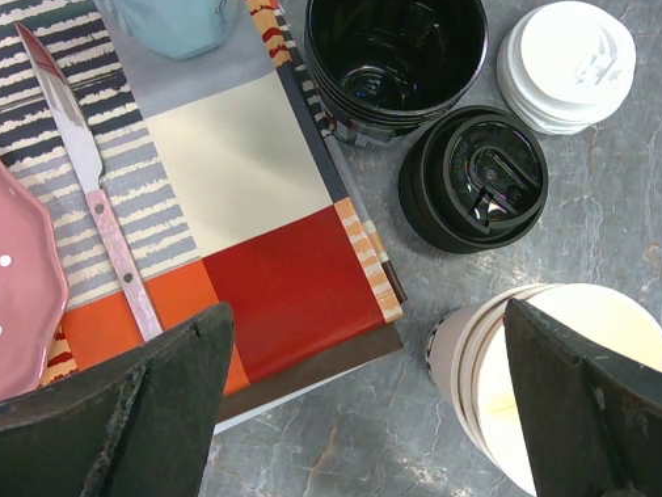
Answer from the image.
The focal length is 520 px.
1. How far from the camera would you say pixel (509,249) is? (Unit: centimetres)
35.0 centimetres
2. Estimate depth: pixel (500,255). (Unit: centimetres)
34.9 centimetres
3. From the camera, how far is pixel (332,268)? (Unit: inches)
13.1 inches
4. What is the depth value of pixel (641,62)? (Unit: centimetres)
37.1 centimetres
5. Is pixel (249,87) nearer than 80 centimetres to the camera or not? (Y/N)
Y
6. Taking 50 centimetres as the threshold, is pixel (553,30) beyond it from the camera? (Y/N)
N
